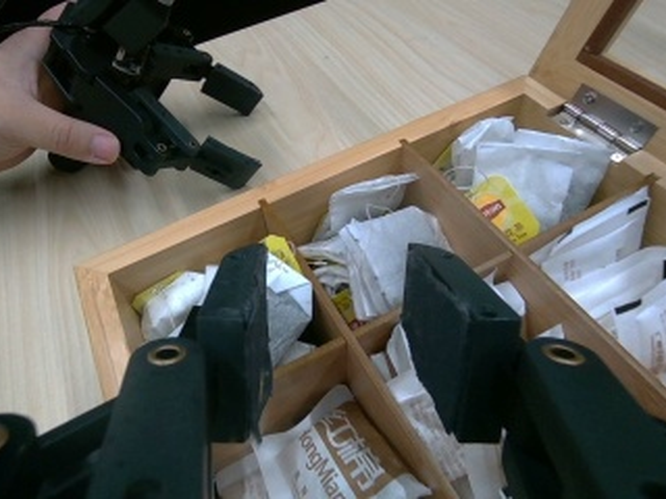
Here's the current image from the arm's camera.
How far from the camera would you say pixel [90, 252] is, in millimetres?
About 269 millimetres.
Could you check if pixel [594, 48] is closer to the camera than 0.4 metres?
Yes.
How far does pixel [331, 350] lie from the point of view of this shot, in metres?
About 0.148 metres.
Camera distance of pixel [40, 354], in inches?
About 9.0 inches.
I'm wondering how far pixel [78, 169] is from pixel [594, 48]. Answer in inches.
About 12.5 inches.
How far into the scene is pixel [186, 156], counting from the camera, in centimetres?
About 25.4 centimetres.
